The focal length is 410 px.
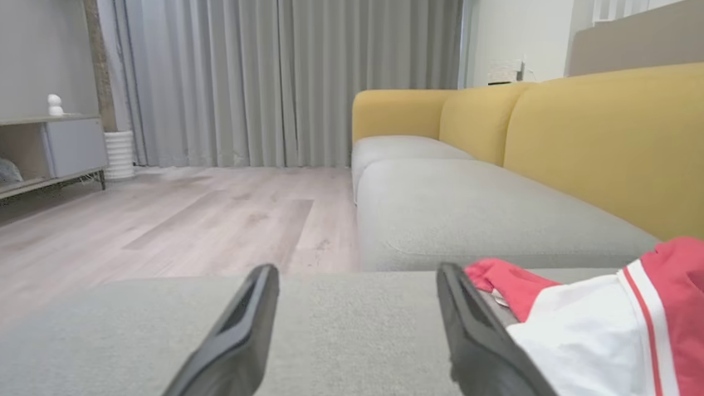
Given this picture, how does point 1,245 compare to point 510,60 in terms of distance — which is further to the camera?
point 510,60

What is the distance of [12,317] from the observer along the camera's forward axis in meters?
1.123

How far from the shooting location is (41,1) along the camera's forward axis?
2.740 m

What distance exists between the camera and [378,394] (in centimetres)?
27.6

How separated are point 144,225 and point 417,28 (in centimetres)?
280.8

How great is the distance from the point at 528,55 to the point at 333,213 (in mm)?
1363

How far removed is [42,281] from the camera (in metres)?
1.359

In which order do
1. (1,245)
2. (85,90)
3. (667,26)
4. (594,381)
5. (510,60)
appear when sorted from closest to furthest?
(594,381), (667,26), (1,245), (510,60), (85,90)

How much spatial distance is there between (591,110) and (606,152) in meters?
0.158

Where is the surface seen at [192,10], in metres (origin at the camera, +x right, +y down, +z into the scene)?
(-1.350, -1.580, 3.607)

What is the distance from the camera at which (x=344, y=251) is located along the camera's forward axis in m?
1.651

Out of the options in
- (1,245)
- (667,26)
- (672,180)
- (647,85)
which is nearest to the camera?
(672,180)

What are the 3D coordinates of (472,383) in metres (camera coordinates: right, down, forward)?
(0.025, 0.038, 0.078)

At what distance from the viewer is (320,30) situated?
144.02 inches

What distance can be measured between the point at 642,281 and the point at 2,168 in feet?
9.176

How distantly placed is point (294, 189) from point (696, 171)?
2342 mm

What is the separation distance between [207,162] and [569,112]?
3263 millimetres

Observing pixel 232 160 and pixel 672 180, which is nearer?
pixel 672 180

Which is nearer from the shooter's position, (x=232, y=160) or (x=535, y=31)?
(x=535, y=31)

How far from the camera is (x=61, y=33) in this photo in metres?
2.925

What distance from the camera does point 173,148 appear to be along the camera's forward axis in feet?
12.454

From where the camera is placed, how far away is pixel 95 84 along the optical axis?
10.748 ft

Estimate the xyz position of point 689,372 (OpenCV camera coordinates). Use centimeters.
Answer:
(20.5, 10.5, 22.7)
